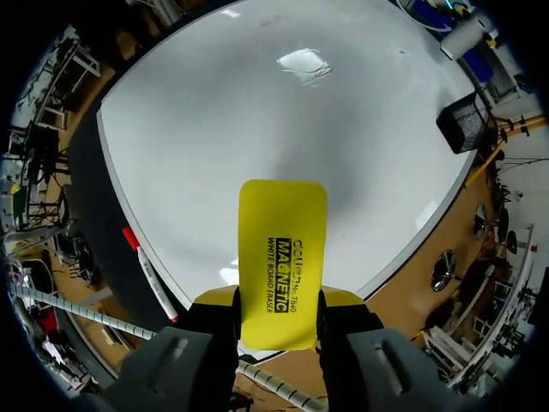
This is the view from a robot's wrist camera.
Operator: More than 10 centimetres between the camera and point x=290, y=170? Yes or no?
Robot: yes
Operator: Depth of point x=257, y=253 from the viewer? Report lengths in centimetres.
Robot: Roughly 8.8 centimetres from the viewpoint.
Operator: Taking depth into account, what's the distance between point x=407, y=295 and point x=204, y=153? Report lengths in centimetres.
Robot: I get 35.6 centimetres.
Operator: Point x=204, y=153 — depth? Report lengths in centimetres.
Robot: I'd estimate 19.5 centimetres.
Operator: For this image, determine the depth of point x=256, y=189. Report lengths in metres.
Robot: About 0.091 metres.
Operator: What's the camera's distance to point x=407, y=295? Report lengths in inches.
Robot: Roughly 8.3 inches from the viewpoint.
